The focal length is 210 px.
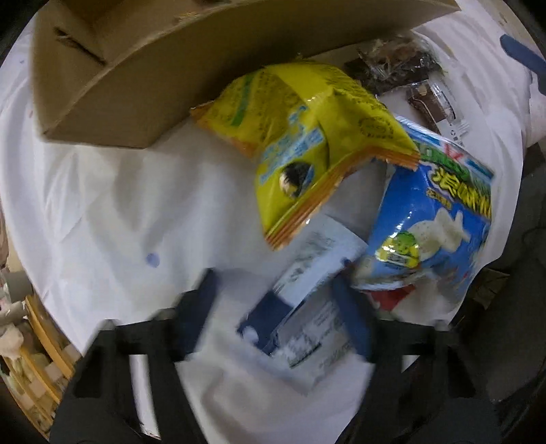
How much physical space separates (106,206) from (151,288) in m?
0.067

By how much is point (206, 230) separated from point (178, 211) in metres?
0.022

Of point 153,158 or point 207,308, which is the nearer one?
point 207,308

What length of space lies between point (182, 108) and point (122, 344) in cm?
11.9

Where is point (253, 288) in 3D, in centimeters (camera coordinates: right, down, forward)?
(-1.3, 4.2, 12.3)

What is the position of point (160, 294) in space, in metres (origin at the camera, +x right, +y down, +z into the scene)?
(-0.077, 0.051, 0.122)

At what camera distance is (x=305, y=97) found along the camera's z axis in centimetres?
6.6

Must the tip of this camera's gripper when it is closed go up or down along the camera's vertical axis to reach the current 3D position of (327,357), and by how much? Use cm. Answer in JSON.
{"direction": "down", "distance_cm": 5.3}

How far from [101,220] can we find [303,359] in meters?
0.166

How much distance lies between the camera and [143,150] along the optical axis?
11.6 centimetres

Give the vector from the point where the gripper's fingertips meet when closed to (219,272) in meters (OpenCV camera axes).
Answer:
(-0.033, -0.002, -0.008)

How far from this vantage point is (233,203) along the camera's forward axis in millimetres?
121

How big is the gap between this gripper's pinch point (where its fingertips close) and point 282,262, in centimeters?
1.2

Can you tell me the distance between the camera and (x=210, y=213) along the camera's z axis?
12.1 centimetres

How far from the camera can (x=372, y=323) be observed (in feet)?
0.229

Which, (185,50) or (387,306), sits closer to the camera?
(185,50)

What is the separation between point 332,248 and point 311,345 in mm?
60

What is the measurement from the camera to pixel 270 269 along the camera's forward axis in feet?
0.404

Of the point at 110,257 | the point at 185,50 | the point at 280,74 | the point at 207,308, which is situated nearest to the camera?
the point at 185,50

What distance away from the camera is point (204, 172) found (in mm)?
119

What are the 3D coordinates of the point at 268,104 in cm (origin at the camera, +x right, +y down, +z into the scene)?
(-0.2, -4.8, 7.9)

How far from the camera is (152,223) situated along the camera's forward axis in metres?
0.118

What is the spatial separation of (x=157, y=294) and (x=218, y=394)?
0.275ft

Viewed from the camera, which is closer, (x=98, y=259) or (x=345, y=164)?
(x=345, y=164)

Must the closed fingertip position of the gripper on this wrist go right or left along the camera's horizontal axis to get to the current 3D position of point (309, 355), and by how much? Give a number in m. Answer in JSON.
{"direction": "right", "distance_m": 0.022}

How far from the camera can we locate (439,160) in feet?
0.259

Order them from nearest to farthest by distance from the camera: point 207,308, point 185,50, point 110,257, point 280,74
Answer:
point 185,50, point 280,74, point 207,308, point 110,257
